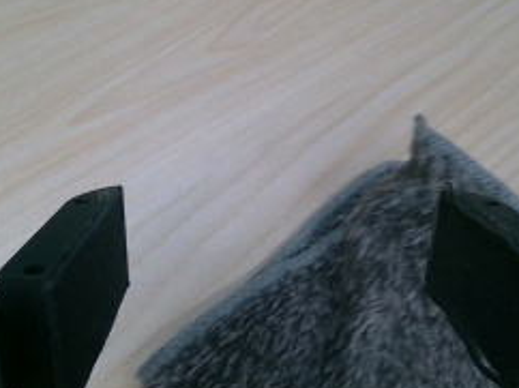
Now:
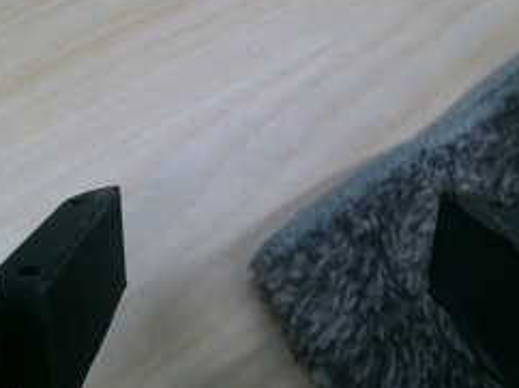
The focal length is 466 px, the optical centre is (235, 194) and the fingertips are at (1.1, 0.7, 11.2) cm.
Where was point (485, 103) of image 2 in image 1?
[322, 226]
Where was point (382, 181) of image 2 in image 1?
[250, 298]
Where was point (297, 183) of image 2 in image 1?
[172, 305]
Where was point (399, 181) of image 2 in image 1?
[267, 295]
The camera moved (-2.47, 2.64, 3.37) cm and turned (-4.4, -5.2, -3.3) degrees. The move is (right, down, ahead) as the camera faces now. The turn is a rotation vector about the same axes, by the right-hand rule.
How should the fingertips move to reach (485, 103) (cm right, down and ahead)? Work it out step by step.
Match in image 1: (322, 226)
Lens distortion: small
Corrected for the turn = (322, 226) rotated by (4.4, 5.2, 3.3) degrees = (365, 197)
Shift in x = 365 − 485 = -120 px
Pixels from centre = 365 − 235 = 130 px
Depth = (focal length × move right − pixels from centre × move ahead) / shift = (466 × (-2.47) − 130 × 3.37) / (-120) = (-1151.02 − 438.1) / (-120) = -1589.12 / (-120) = 13.2 cm
Right of the camera = (x − centre x) × depth / focal length = (485 − 235) × 13.2 / 466 = 7.1 cm
Down from the camera = (y − centre y) × depth / focal length = (103 − 194) × 13.2 / 466 = -2.6 cm
Offset = (right, down, depth) − fingertips = (7.1, -2.6, 13.2) − (1.1, 0.7, 11.2) = (6.0, -3.3, 2.0) cm
Would closing now pinch that exact spot? no
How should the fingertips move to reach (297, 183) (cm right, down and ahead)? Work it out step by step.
Match in image 1: (172, 305)
Lens distortion: small
Corrected for the turn = (172, 305) rotated by (4.4, 5.2, 3.3) degrees = (210, 265)
Shift in x = 210 − 297 = -87 px
Pixels from centre = 210 − 235 = -25 px
Depth = (focal length × move right − pixels from centre × move ahead) / shift = (466 × (-2.47) − (-25) × 3.37) / (-87) = (-1151.02 − (-84.25)) / (-87) = -1066.77 / (-87) = 12.3 cm
Right of the camera = (x − centre x) × depth / focal length = (297 − 235) × 12.3 / 466 = 1.6 cm
Down from the camera = (y − centre y) × depth / focal length = (183 − 194) × 12.3 / 466 = -0.3 cm
Offset = (right, down, depth) − fingertips = (1.6, -0.3, 12.3) − (1.1, 0.7, 11.2) = (0.5, -1.0, 1.1) cm
Would closing now pinch that exact spot? maybe
